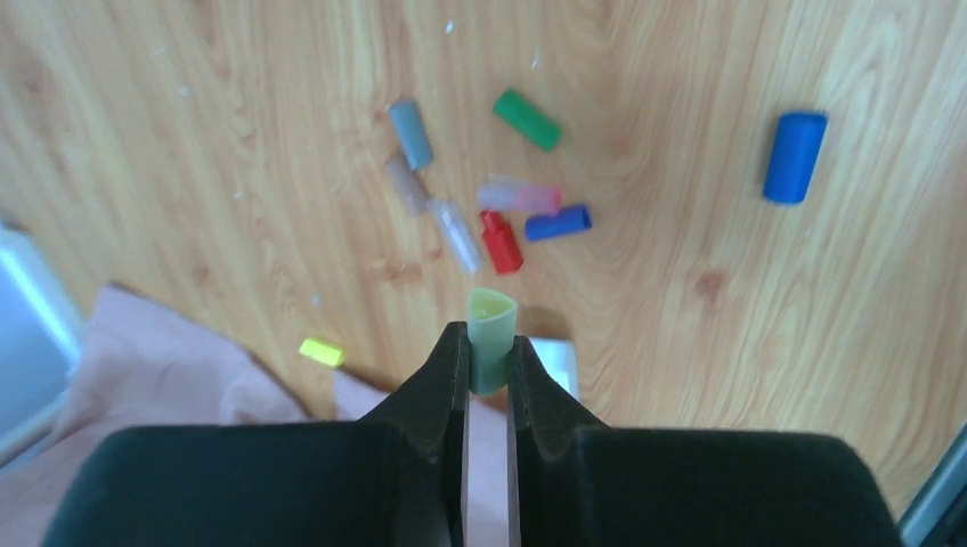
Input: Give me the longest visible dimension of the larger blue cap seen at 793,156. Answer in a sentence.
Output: It measures roughly 1.3 inches.
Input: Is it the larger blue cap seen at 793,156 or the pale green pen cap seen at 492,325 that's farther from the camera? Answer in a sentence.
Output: The larger blue cap sits farther back.
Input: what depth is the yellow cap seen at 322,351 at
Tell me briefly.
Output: Depth: 13.9 inches.
